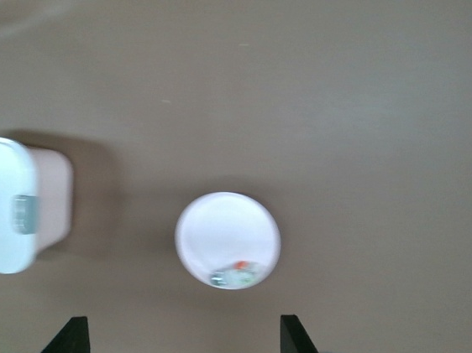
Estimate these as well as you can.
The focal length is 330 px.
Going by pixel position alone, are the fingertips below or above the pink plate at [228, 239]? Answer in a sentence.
The fingertips appear below the pink plate at [228, 239] in the camera image.
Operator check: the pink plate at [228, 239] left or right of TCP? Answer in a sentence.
Relative to the end effector, the pink plate at [228, 239] falls on the right.
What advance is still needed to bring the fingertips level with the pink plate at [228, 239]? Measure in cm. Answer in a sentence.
Ignoring sideways offset, the pink plate at [228, 239] is ahead of the fingertips along the gripper's pointing direction by 43.5 centimetres.
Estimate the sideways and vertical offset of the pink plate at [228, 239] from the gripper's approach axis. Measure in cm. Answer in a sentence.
The sideways and vertical offset from the gripper's axis to the pink plate at [228, 239] is 5.7 centimetres right and 5.9 centimetres down.
